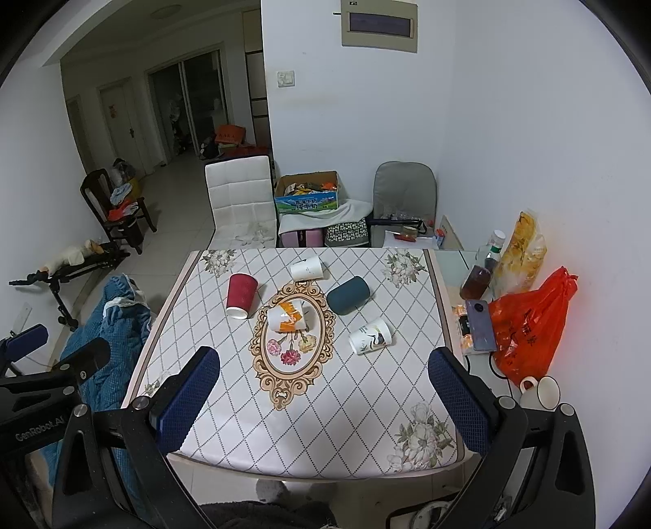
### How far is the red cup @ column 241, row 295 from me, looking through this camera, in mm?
Approximately 655 millimetres

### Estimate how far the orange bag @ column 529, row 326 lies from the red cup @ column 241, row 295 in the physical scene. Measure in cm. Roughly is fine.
Approximately 75 centimetres

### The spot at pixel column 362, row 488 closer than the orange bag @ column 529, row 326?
No

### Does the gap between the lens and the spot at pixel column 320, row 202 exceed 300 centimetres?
No

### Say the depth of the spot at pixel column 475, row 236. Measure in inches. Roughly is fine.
Approximately 38 inches

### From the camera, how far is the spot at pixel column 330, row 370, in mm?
Approximately 569 millimetres

